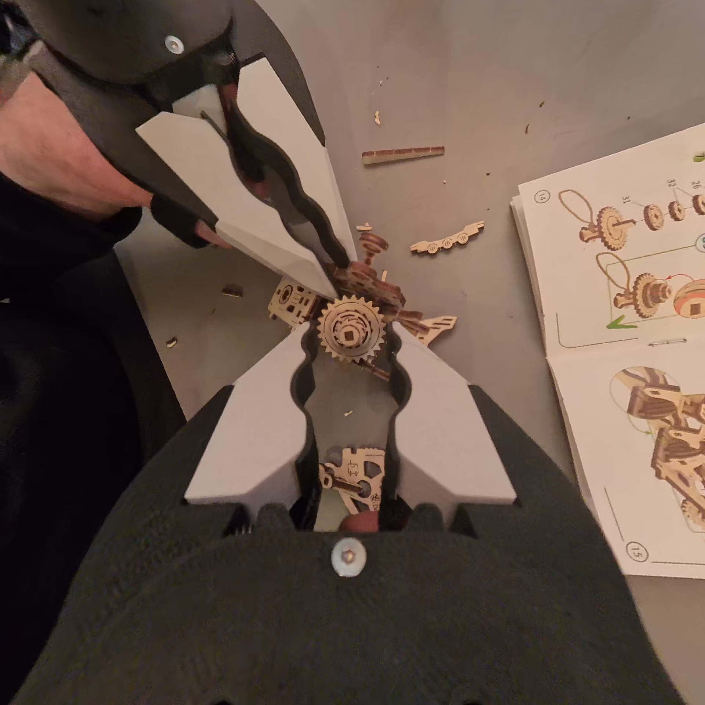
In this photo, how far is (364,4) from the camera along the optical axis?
0.723ft

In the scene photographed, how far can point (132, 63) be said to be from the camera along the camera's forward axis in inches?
4.22

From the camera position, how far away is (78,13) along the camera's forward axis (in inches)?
3.97

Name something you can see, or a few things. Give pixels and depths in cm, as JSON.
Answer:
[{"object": "gear", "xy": [351, 332], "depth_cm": 14.1}]

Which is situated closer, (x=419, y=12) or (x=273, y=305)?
(x=273, y=305)

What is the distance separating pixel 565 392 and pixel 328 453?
129 mm

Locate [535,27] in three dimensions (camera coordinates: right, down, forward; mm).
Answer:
(106, -188, 172)

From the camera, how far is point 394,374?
10.6 centimetres

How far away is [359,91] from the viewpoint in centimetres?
21.2

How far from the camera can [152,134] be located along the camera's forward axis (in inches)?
4.45

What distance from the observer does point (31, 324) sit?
0.23 meters

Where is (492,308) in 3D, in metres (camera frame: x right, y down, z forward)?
(0.076, -0.024, 0.160)

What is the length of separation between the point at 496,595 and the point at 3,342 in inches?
11.93

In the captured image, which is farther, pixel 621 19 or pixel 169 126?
pixel 621 19

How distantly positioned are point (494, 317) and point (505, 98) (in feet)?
0.43

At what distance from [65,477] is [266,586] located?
0.23m

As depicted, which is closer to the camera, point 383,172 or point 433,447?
point 433,447

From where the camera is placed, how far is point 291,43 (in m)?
0.24
